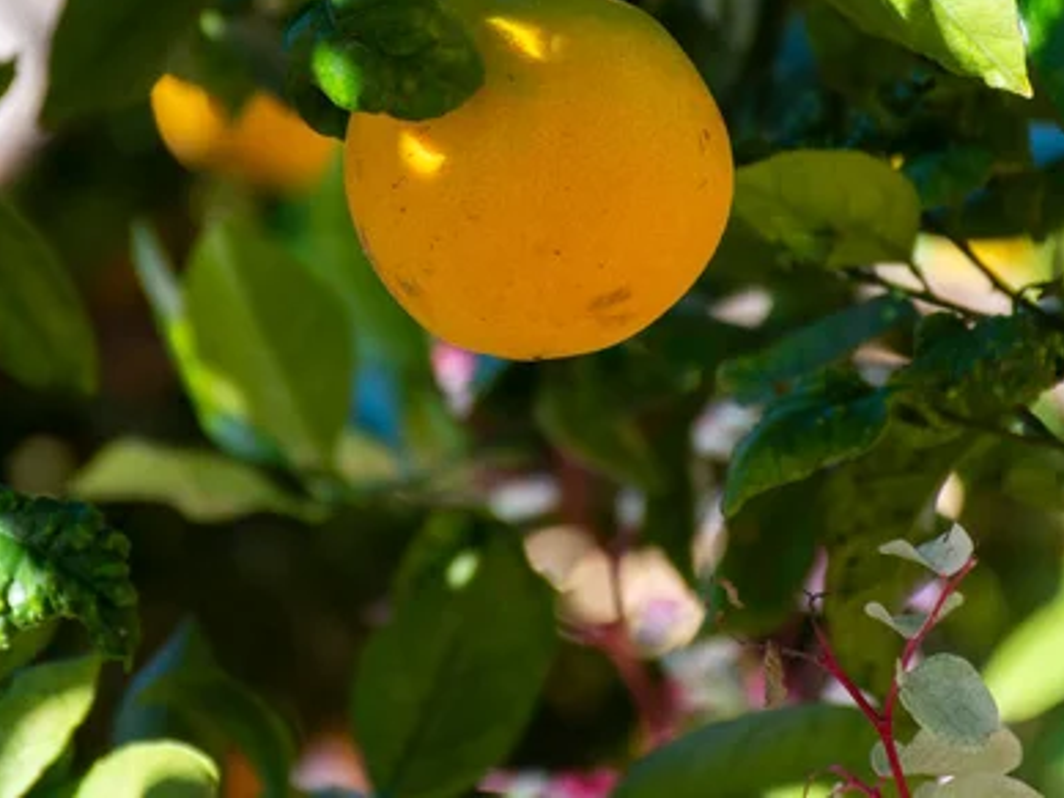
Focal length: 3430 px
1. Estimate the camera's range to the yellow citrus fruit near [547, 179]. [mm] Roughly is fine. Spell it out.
six hundred eighty-five millimetres
